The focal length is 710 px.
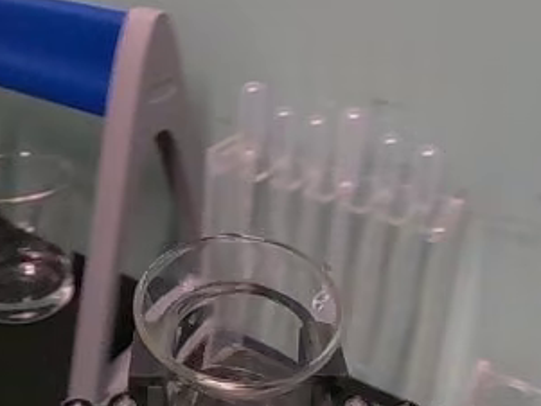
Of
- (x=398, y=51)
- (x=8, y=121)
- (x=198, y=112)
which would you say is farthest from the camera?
(x=8, y=121)

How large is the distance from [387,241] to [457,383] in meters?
0.112

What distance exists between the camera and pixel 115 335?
1.878 feet

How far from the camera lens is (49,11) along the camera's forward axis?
0.454 m

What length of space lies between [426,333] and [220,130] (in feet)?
0.676

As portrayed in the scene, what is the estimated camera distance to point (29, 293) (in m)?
0.565

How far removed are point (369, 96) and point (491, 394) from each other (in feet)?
0.680

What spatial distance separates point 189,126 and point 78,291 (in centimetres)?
21.8

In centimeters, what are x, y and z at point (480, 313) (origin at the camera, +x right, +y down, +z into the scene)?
(13.6, 7.1, 48.5)

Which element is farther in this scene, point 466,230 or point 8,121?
point 8,121

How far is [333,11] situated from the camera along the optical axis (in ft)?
1.484

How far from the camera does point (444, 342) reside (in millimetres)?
508

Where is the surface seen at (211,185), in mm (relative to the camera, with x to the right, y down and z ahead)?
(-39, -12, 461)

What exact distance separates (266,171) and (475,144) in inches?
5.01

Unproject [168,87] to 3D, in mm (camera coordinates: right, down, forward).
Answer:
(-66, -75, 448)

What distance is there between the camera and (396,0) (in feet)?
1.406

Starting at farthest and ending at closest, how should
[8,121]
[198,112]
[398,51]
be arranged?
[8,121] → [198,112] → [398,51]

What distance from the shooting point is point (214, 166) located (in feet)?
1.493

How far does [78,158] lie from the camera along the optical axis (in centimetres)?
63.1

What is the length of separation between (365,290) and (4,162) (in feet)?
1.033

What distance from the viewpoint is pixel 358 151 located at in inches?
16.48

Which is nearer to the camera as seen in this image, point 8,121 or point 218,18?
point 218,18
